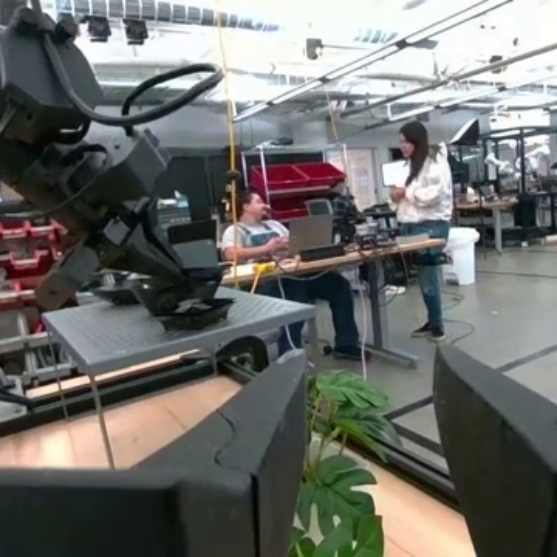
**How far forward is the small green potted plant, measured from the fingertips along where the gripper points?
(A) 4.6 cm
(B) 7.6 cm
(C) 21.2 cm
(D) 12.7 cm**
C

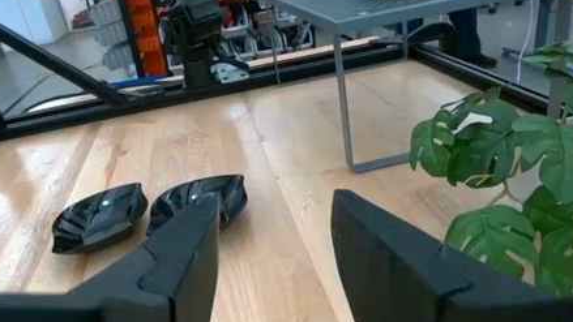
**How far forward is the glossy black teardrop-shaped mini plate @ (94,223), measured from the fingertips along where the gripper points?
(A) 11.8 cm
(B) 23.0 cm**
B

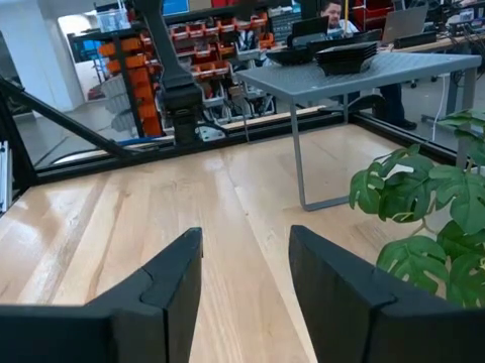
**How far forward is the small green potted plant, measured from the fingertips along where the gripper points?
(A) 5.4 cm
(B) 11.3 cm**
B

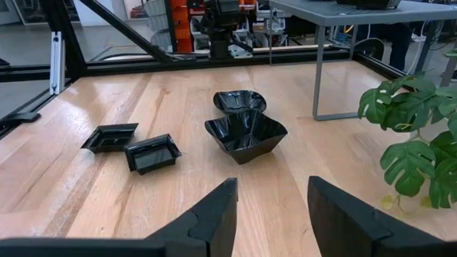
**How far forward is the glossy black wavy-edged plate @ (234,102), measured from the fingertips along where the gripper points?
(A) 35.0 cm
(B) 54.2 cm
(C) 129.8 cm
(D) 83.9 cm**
A

